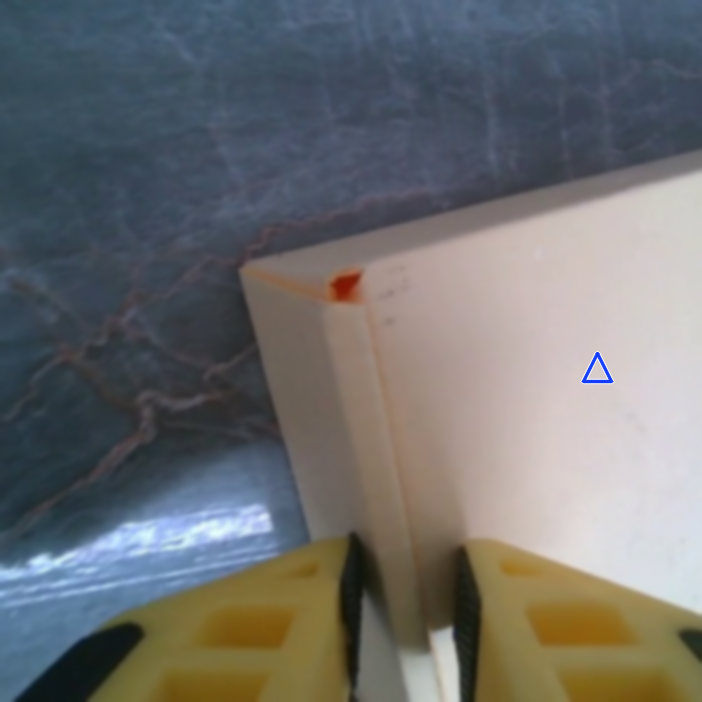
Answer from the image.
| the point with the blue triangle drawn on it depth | 3.8 inches |
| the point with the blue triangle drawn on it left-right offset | 1.3 inches to the right |
